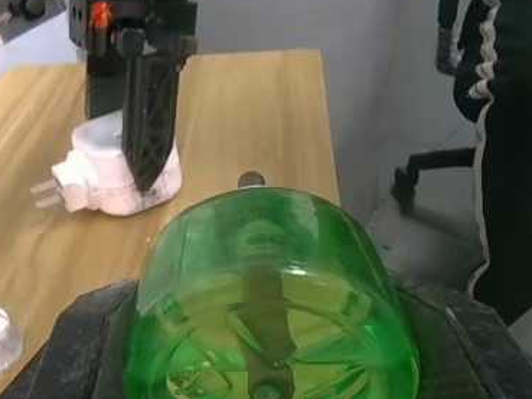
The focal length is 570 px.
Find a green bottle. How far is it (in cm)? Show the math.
Location: (274, 370)
Endpoints: (135, 318), (415, 356)
Apparent span = sqrt((415 - 135)^2 + (356 - 318)^2) = 283 px
Physical span: about 4.0 cm
Distance = focal length * physical span / apparent span = 570 * 4.0 / 283 = 8.1 cm
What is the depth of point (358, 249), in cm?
9.0
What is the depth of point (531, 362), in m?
0.067
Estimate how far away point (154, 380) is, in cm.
8.4
